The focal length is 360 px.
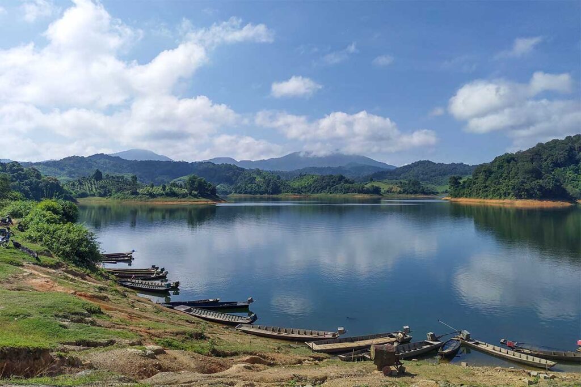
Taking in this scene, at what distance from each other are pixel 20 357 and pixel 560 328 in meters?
31.0

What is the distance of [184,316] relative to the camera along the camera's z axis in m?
24.6

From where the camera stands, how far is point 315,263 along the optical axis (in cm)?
4303

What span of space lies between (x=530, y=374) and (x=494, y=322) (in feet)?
33.4

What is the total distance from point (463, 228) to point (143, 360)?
7401 cm

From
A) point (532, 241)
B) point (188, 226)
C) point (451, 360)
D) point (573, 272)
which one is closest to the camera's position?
point (451, 360)

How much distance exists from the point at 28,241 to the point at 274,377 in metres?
29.1

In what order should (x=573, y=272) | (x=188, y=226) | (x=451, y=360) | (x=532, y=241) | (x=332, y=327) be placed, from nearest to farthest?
(x=451, y=360)
(x=332, y=327)
(x=573, y=272)
(x=532, y=241)
(x=188, y=226)

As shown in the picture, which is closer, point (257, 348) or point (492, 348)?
point (257, 348)

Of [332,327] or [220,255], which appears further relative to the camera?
[220,255]

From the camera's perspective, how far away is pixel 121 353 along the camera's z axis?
39.0ft

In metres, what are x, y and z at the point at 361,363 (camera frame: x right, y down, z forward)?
(3.43, 8.20, 17.50)

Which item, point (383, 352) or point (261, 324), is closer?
point (383, 352)

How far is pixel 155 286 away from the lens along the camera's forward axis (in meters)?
33.2

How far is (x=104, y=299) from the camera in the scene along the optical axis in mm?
20672

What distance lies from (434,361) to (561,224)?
73.4m

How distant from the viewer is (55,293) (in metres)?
17.7

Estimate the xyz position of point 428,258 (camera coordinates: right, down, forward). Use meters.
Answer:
(17.75, 8.34, 46.84)

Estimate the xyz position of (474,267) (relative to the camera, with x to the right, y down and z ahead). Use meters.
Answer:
(21.03, 8.49, 41.47)

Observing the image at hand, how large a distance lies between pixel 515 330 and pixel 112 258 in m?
43.3

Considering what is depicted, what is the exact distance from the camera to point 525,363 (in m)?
20.2

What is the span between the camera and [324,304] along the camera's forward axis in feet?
96.8

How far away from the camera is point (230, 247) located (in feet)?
177
